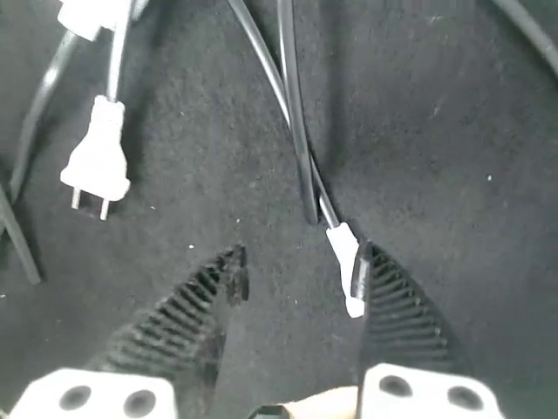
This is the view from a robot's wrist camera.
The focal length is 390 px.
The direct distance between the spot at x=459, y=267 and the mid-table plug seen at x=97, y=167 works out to 0.154m.
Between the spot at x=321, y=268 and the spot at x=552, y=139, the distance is 0.102m.
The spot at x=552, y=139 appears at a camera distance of 0.150m.
